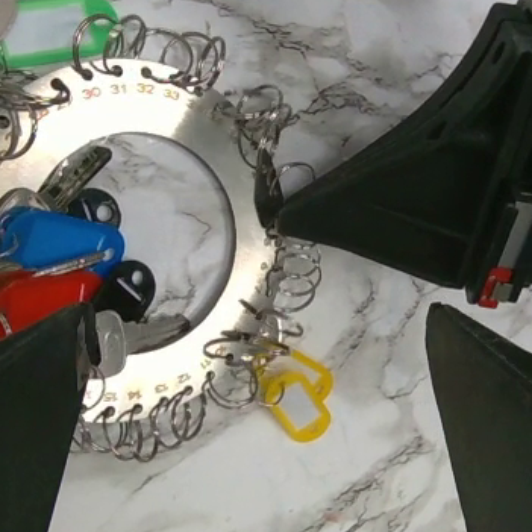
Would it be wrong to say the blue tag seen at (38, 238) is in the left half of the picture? no
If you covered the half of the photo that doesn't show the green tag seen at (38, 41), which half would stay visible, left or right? left
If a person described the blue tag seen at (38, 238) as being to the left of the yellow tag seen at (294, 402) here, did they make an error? no
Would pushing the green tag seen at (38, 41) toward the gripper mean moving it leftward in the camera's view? no
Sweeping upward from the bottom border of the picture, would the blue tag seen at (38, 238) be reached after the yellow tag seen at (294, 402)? yes
